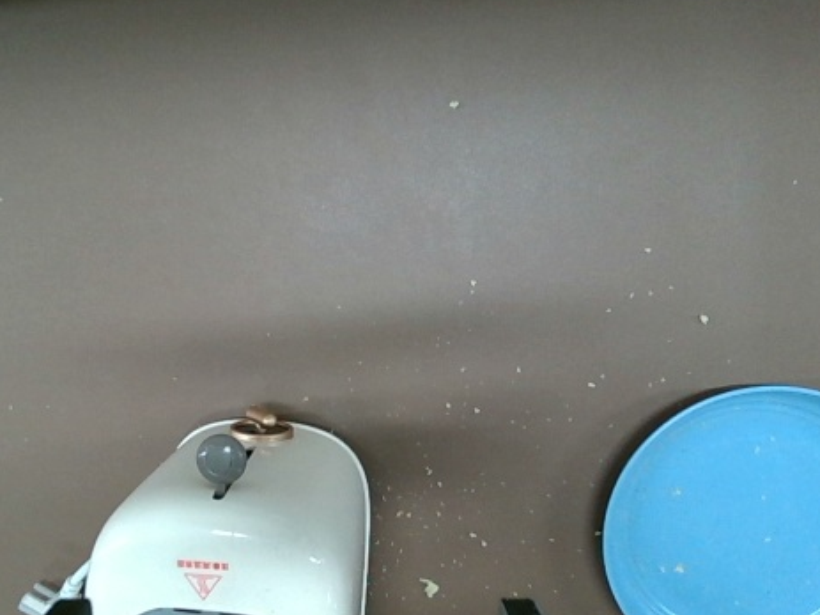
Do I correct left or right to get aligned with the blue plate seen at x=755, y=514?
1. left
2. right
2
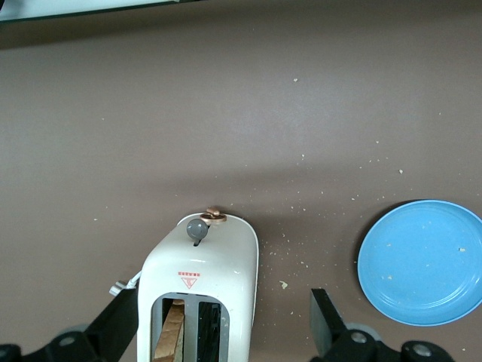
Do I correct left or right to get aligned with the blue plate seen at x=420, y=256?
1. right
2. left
1
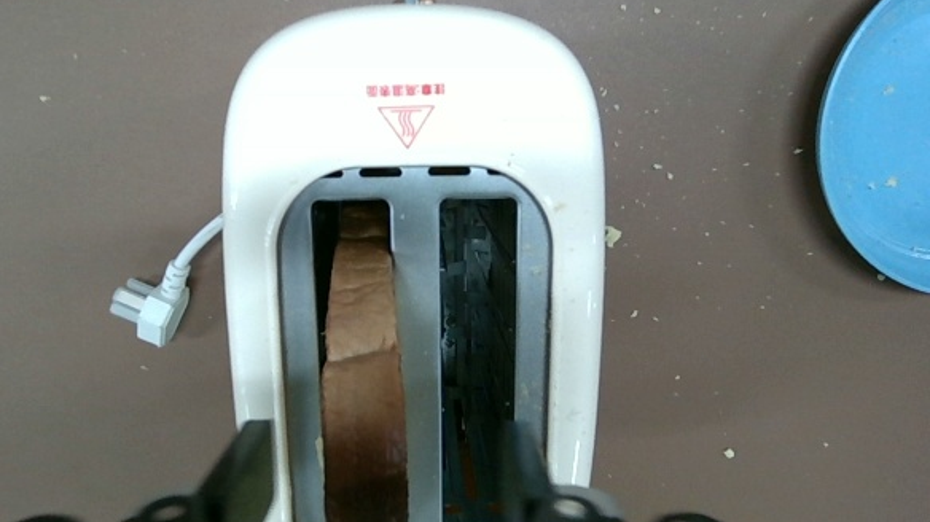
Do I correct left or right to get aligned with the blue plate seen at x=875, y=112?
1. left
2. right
2
